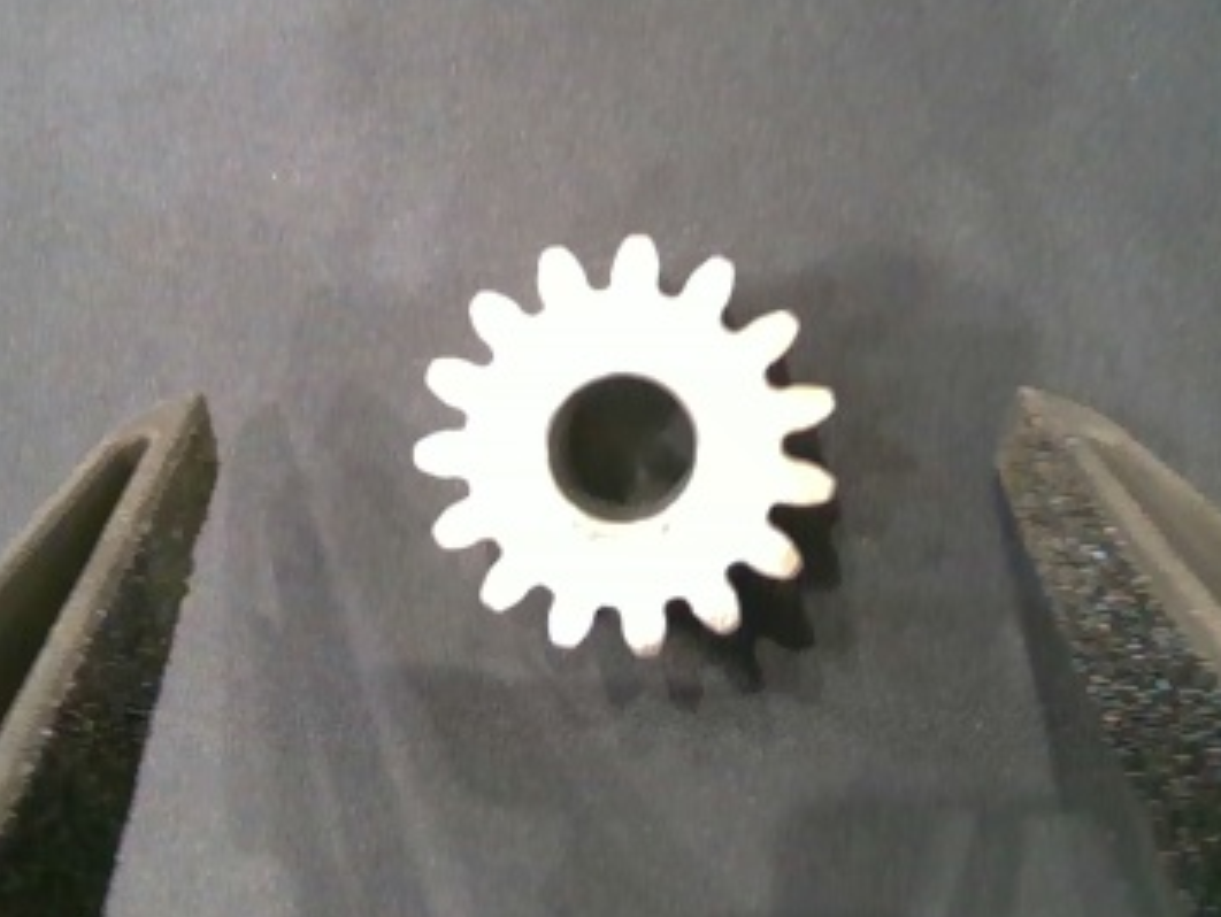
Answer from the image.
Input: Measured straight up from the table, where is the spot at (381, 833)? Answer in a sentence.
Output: Its height is 0.0 cm.
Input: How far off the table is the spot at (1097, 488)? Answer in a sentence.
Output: It's 3.0 cm up.
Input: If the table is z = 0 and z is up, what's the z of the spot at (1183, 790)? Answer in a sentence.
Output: It's 4.3 cm up.
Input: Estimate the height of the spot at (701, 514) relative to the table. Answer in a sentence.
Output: Its height is 2.7 cm.
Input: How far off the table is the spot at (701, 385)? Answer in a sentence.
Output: It's 2.7 cm up.
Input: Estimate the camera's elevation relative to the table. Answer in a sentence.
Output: The camera is at 13.8 cm.
